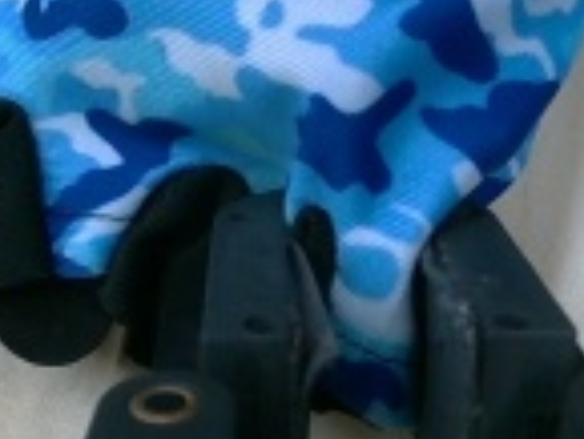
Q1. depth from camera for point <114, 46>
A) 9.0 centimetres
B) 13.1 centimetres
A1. A

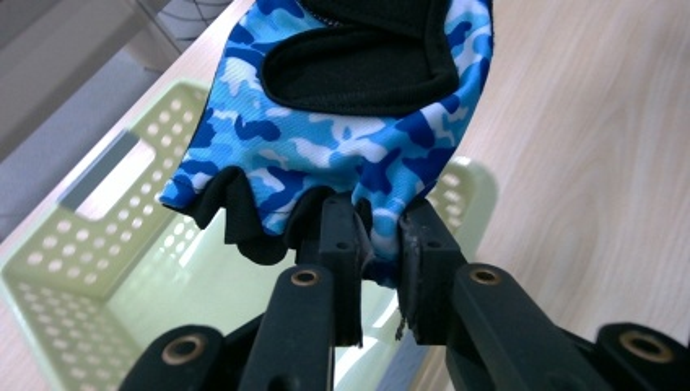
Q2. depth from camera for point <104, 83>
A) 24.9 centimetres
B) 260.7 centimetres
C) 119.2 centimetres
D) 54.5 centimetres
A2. C

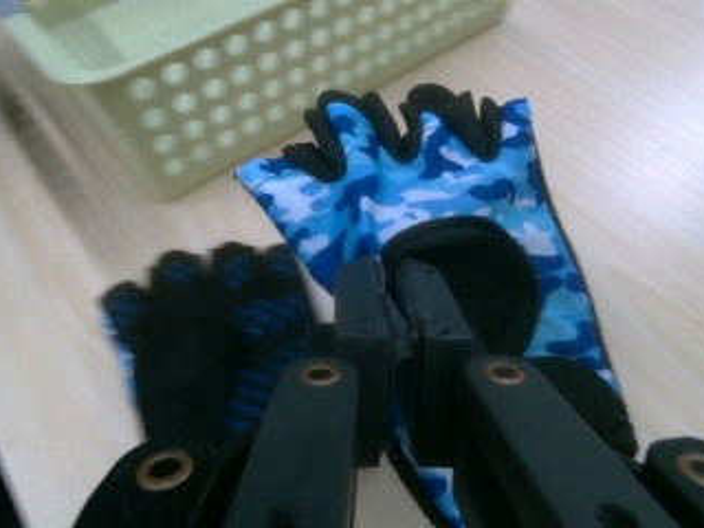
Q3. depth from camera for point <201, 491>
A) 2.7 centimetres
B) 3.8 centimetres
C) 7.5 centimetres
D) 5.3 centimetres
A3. D

